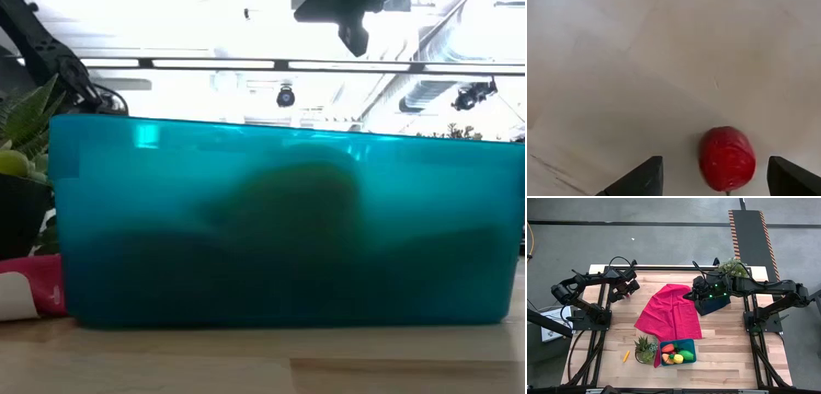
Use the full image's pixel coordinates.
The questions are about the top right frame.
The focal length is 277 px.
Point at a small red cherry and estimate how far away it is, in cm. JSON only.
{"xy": [727, 158], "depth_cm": 9.9}
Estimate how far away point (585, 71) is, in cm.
10.4
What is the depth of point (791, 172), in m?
0.089
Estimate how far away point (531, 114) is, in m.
0.109
